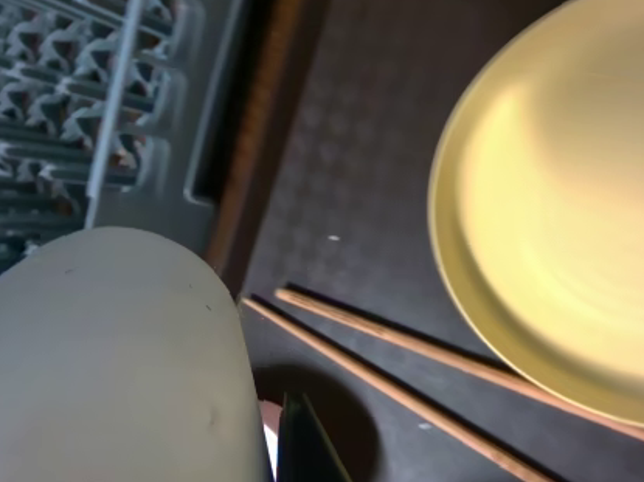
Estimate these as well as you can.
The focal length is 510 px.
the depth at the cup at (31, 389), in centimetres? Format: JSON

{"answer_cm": 6}

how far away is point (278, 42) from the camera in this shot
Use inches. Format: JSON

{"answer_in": 13}

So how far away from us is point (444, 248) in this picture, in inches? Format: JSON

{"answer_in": 10}

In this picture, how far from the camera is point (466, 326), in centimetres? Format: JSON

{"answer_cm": 27}

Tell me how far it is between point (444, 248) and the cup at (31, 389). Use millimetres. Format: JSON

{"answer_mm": 225}

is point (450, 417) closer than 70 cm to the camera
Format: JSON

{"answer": true}

